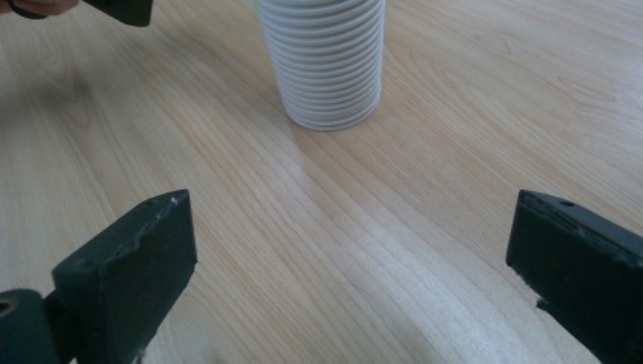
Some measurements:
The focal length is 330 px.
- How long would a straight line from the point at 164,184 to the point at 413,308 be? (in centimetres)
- about 17.3 cm
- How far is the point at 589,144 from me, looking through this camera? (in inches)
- about 7.8 in
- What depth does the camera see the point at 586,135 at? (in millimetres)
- about 202 mm
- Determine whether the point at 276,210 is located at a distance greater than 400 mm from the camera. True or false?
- false
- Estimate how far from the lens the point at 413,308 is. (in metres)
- about 0.163 m
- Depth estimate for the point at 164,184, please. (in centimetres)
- about 22.1 cm
